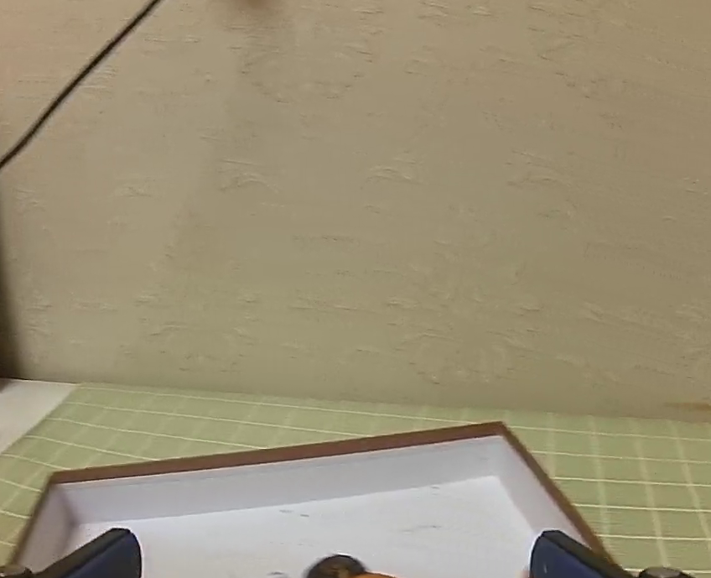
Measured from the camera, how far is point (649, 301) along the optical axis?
51.3cm

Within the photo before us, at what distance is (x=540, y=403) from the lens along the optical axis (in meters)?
0.560

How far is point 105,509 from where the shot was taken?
397 millimetres

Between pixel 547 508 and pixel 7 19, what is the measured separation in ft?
2.353

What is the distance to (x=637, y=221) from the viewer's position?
1.638 feet

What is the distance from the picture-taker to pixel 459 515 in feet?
1.307

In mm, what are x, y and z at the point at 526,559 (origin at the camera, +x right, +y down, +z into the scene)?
(107, 163, 347)

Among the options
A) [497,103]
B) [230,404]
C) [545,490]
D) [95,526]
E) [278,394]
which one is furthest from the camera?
[278,394]

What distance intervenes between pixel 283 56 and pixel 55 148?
0.272 metres

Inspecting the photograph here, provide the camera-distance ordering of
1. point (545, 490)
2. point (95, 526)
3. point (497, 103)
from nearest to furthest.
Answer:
point (545, 490) < point (95, 526) < point (497, 103)

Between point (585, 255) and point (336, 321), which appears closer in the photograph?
point (585, 255)

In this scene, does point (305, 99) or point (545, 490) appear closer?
point (545, 490)

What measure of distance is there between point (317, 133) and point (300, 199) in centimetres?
6.2

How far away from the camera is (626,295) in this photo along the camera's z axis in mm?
517

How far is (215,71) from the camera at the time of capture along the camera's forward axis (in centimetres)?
55.2

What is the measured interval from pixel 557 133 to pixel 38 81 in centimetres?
52.8

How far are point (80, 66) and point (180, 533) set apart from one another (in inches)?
18.74

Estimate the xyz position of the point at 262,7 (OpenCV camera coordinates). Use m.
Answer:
(-0.082, -0.259, 0.527)

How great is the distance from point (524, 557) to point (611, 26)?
42.0 centimetres

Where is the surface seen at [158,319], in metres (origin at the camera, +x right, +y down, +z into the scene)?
(-0.207, 0.028, 0.633)

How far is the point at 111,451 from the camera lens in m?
0.497

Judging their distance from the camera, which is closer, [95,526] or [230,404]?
[95,526]

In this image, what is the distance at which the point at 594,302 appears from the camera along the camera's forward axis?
526 mm
